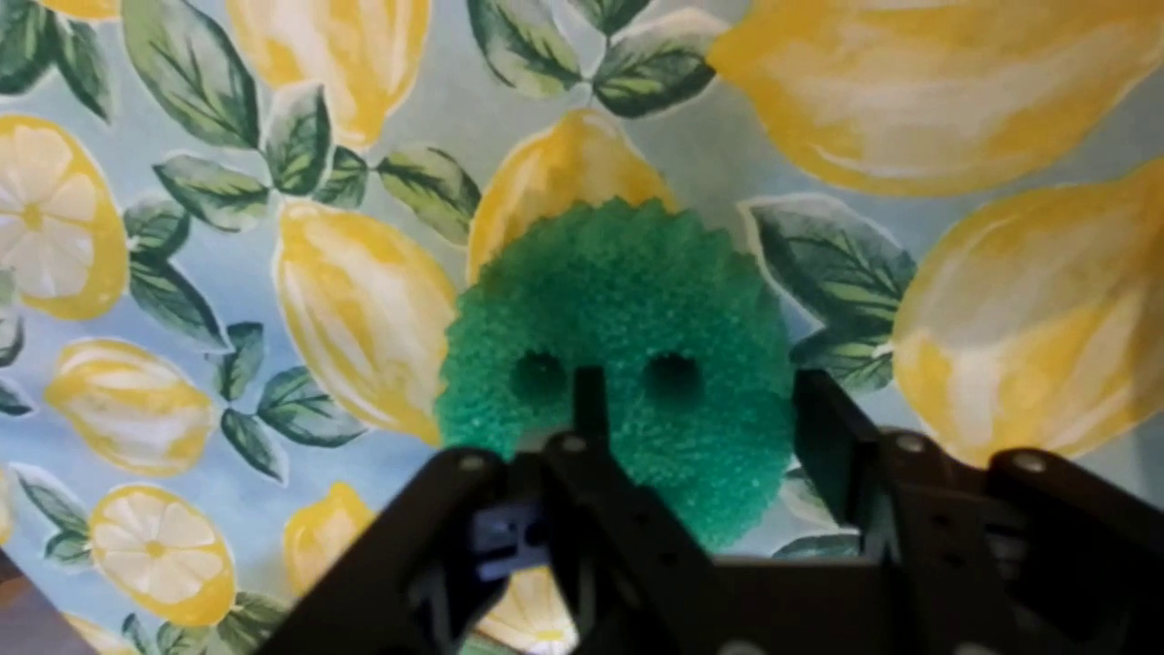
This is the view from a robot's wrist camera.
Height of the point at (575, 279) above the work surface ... 1.7 inches
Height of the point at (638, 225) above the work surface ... 1.2 inches
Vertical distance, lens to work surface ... 7.3 inches
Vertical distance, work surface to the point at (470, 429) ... 1.6 inches
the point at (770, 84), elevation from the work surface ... 0.0 inches
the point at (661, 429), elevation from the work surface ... 1.6 inches
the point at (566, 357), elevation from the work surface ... 1.6 inches
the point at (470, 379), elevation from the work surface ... 1.6 inches
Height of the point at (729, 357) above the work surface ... 1.6 inches
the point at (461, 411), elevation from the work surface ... 1.6 inches
